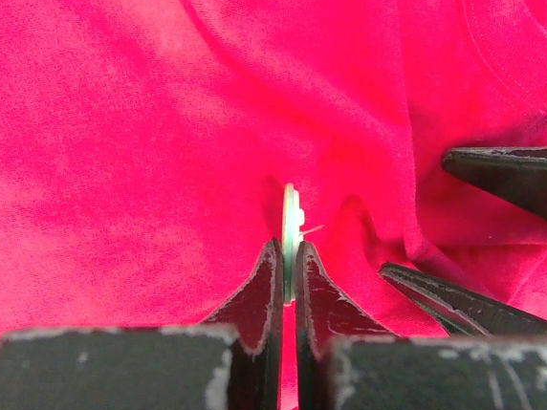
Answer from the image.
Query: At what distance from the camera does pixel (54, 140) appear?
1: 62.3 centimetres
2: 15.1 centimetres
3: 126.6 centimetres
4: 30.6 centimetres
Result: 2
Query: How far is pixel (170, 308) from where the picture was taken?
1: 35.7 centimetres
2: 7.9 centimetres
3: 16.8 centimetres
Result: 3
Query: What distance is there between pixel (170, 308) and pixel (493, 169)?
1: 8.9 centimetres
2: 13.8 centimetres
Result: 2
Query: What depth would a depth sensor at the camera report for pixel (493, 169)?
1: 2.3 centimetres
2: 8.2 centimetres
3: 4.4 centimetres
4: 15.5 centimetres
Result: 4
